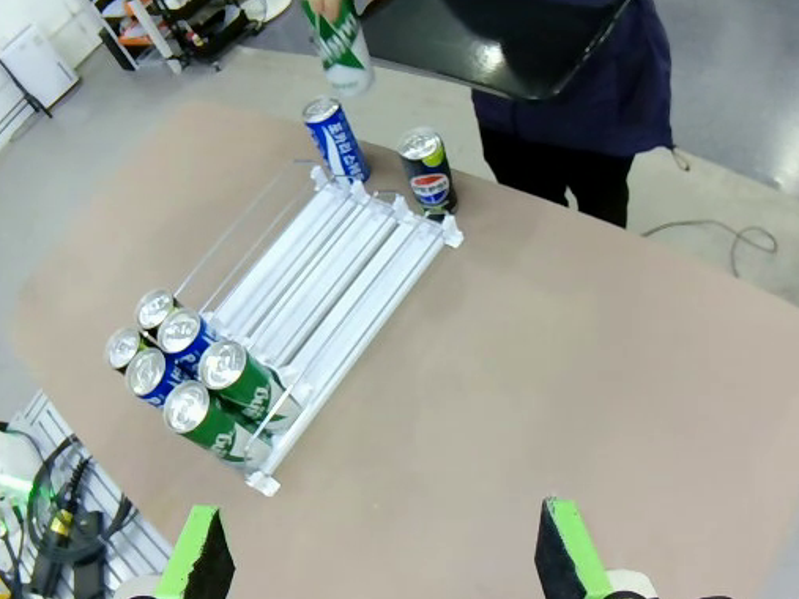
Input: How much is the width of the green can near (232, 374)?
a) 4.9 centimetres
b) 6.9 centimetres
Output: a
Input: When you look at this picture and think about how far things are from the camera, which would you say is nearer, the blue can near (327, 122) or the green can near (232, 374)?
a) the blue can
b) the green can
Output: b
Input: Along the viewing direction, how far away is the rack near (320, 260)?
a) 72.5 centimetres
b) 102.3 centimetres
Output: a
